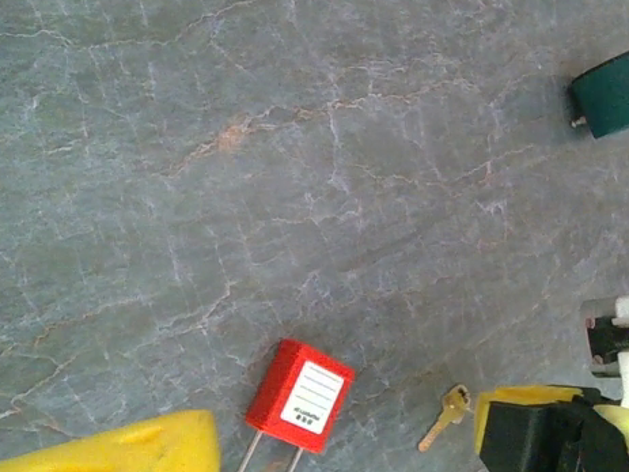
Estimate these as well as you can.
| forward distance from the gripper tips along the tool axis to the key @ <442, 416> (centimetres) | 19.7 |
| the red padlock @ <299, 396> forward distance from tips along the tool axis (centimetres) | 13.1 |
| the key @ <442, 416> offset from gripper (L/R) (centimetres) | right by 2.9 |
| the red padlock @ <299, 396> sideways correction (centimetres) | left by 4.8 |
